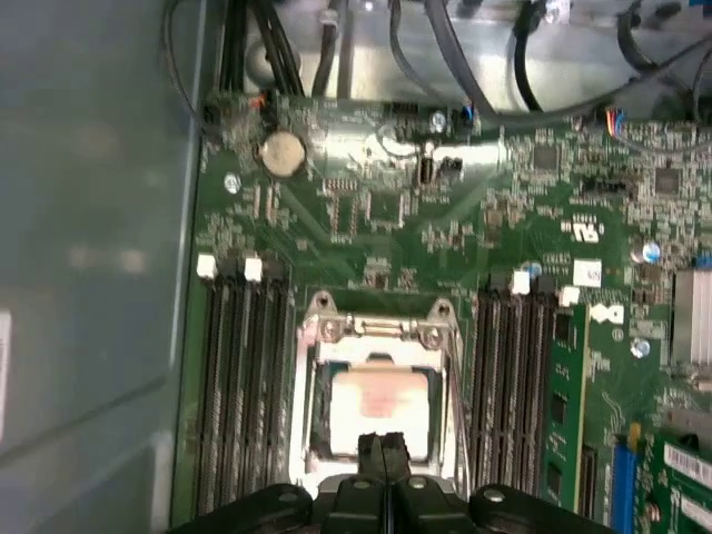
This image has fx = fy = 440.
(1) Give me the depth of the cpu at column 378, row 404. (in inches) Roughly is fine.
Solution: Approximately 8 in
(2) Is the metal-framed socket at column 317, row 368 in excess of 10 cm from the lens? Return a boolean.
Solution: True
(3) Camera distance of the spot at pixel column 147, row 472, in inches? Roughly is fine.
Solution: Approximately 7 in
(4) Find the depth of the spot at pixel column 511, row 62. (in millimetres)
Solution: Approximately 221 mm
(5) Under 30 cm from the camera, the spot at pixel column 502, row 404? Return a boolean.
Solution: True
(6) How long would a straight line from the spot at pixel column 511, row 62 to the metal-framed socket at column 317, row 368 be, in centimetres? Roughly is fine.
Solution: Approximately 18 cm
